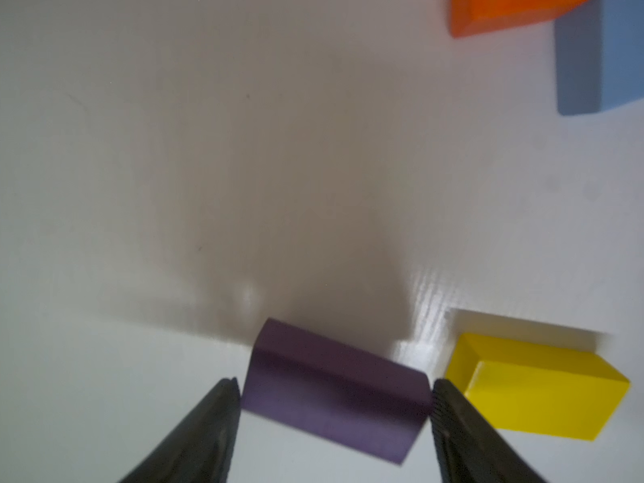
wrist image vertical delta from the gripper's centerline to the purple block near x=321, y=386 = 1.0 centimeters up.
sideways offset of the yellow block near x=543, y=389 from fingertips = 7.7 centimeters right.
side shift to align with the purple block near x=321, y=386 = 0.5 centimeters left.
the light blue block near x=632, y=47 vertical misalignment, end effector frame = 9.8 centimeters up.
L/R of the light blue block near x=632, y=47 w.r.t. gripper = Right.
